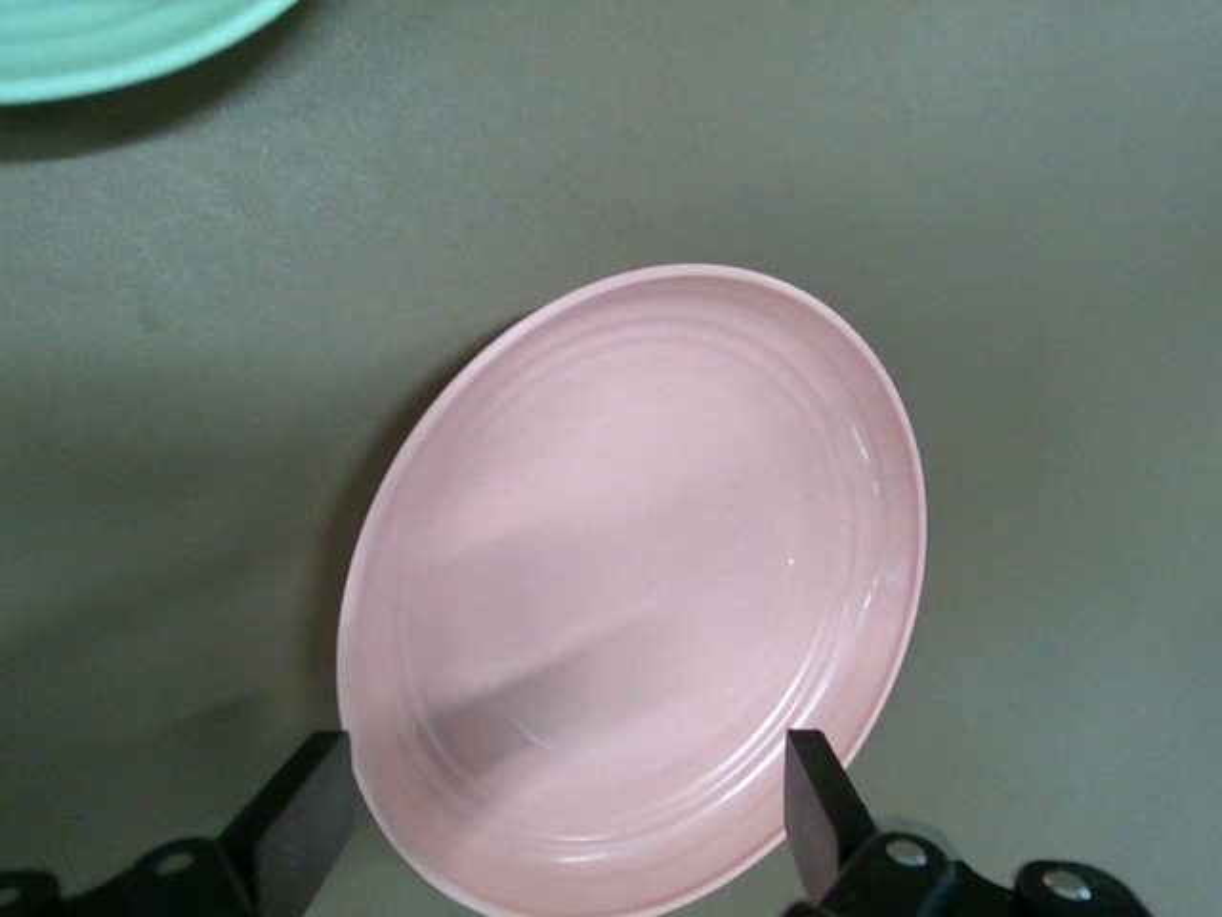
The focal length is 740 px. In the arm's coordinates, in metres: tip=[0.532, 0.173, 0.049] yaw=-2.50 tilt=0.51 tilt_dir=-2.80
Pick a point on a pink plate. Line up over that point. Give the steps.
Pink plate: pixel (638, 562)
Spot straight below the gripper: (491, 648)
Offset right in the image ≈ 0.049 m
Offset up in the image ≈ 0.016 m
Image right, in the arm's axes = (cos(yaw), sin(yaw)) = (cos(-2.50), sin(-2.50)) = (-0.801, -0.598)
Image up, in the arm's axes = (-sin(yaw), cos(yaw)) = (0.598, -0.801)
Move = offset right × image right + offset up × image up = 0.049 × (-0.801, -0.598) + 0.016 × (0.598, -0.801) = (-0.030, -0.042) m
New position = tip + move = (0.532, 0.173) + (-0.030, -0.042) = (0.502, 0.131) m
Distance to move = √((-0.030)² + (-0.042)²) = 0.052 m
Already lined up (within 0.02 m)? 0.052 ≥ 0.02, so no
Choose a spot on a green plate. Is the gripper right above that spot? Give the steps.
Green plate: pixel (65, 48)
Spot straight below the gripper: (491, 648)
Offset right in the image ≈ -0.076 m
Offset up in the image ≈ 0.144 m
Image right, in the arm's axes = (cos(yaw), sin(yaw)) = (cos(-2.50), sin(-2.50)) = (-0.801, -0.598)
Image up, in the arm's axes = (-sin(yaw), cos(yaw)) = (0.598, -0.801)
Move = offset right × image right + offset up × image up = -0.076 × (-0.801, -0.598) + 0.144 × (0.598, -0.801) = (0.147, -0.070) m
New position = tip + move = (0.532, 0.173) + (0.147, -0.070) = (0.679, 0.103) m
Distance to move = √(0.147² + (-0.070)²) = 0.163 m
Lined up (within 0.02 m)? 0.163 ≥ 0.02, so no
